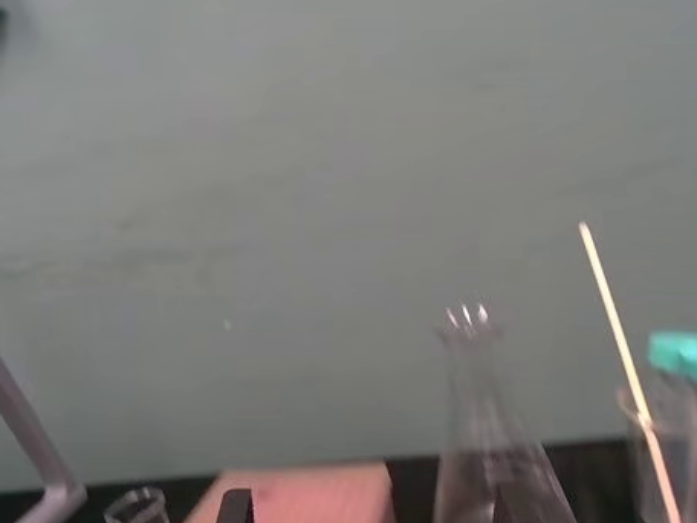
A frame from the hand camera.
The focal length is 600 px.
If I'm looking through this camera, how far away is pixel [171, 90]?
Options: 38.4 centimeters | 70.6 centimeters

70.6 centimeters

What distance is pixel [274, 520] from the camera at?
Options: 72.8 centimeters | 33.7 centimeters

33.7 centimeters

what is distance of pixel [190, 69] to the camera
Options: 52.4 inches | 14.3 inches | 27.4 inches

27.4 inches

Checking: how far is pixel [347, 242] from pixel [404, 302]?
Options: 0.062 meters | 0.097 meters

0.097 meters

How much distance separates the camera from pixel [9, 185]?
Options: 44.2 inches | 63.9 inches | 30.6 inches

30.6 inches

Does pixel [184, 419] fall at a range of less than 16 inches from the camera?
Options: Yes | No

No

